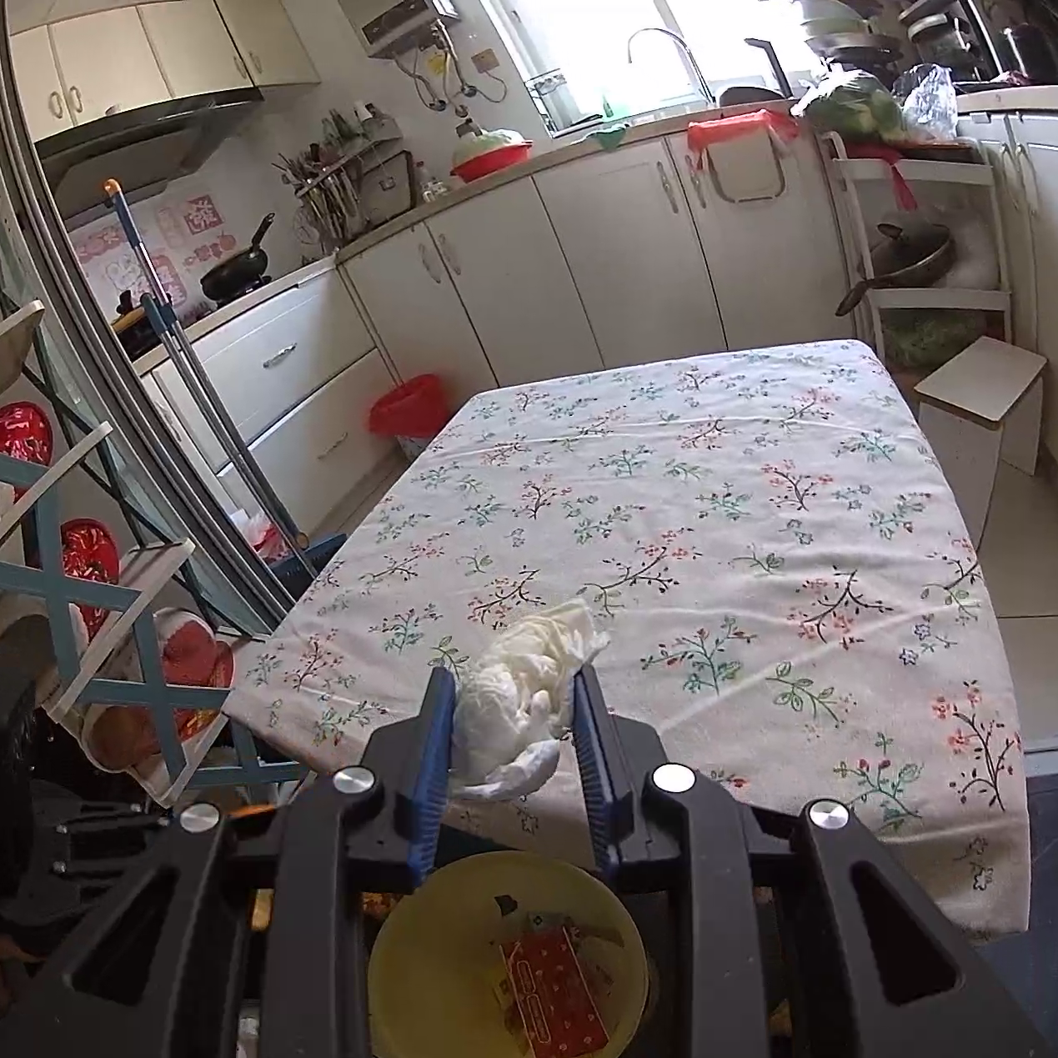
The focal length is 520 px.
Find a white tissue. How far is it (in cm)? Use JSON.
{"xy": [515, 698], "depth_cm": 12.3}
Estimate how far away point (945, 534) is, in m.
0.212
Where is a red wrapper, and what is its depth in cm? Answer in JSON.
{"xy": [553, 999], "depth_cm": 34.1}
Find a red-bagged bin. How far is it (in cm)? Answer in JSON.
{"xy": [413, 412], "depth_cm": 151.8}
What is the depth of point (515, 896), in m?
0.404
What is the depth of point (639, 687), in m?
0.235
